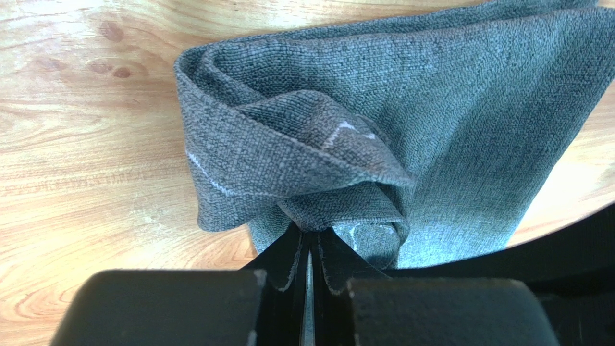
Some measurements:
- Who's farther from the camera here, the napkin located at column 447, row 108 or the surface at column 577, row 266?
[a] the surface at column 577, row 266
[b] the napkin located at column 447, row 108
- b
